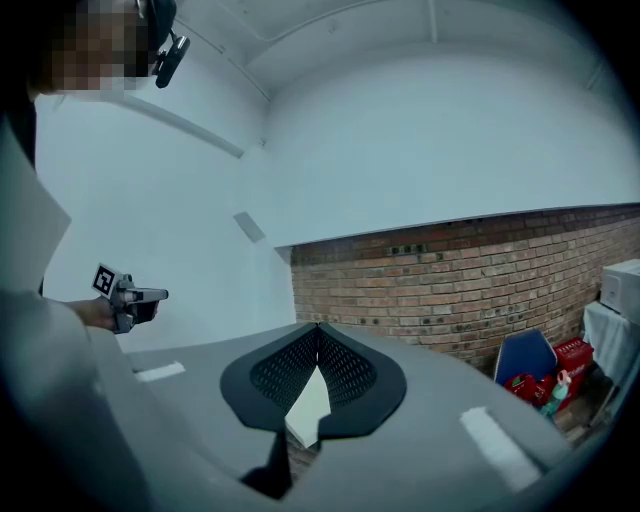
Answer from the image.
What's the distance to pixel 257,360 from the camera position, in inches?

Around 2.3 in

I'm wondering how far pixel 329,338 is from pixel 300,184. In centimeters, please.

Around 96.3 cm

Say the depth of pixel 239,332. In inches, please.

Around 32.2 in

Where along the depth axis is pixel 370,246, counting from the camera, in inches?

Around 33.7 in

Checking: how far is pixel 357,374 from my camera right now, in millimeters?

Around 64 mm

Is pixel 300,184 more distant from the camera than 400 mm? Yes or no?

Yes

